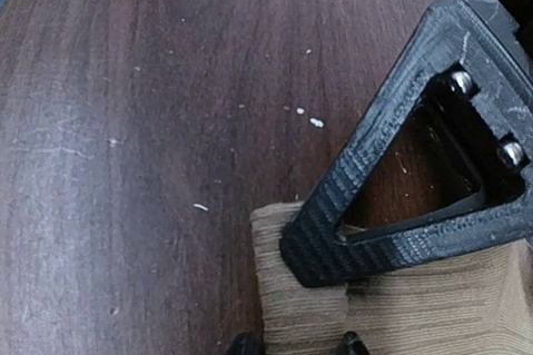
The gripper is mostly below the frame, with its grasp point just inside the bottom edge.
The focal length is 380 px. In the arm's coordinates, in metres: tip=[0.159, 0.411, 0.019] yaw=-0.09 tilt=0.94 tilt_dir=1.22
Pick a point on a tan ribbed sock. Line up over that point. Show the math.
Tan ribbed sock: pixel (464, 333)
Going straight down, the gripper lands at: (296, 348)
Gap right in the image: about 0.063 m
Gap up in the image: about -0.001 m
Image right, in the arm's axes = (cos(yaw), sin(yaw)) = (cos(-0.09), sin(-0.09)) = (0.996, -0.090)
Image up, in the arm's axes = (-sin(yaw), cos(yaw)) = (0.090, 0.996)
Move = gap right * image right + gap up * image up = 0.063 * (0.996, -0.090) + (-0.001) * (0.090, 0.996) = (0.063, -0.007) m
Goal = tip + move = (0.159, 0.411) + (0.063, -0.007) = (0.222, 0.404) m
Length of the move = sqrt(0.063^2 + (-0.007)^2) = 0.063 m
Lined up to begin with (within 0.02 m)? 0.063 >= 0.02, so no
